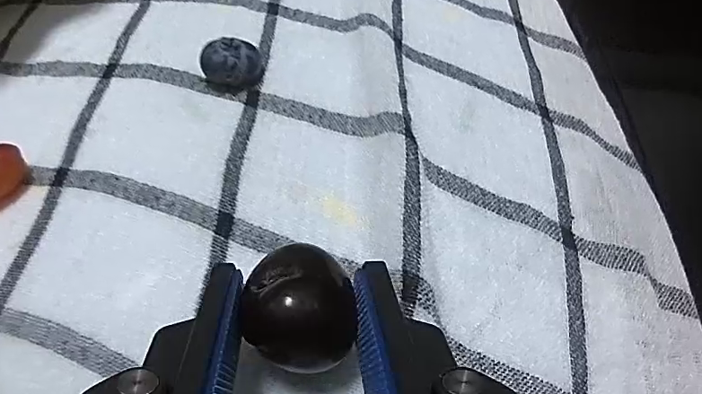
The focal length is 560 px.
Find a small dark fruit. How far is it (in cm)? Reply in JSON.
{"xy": [296, 306], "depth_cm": 10.7}
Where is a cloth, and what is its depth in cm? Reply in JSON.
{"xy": [431, 124], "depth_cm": 18.0}
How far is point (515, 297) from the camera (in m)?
0.135
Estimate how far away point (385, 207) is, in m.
0.151
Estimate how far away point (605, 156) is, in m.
0.168
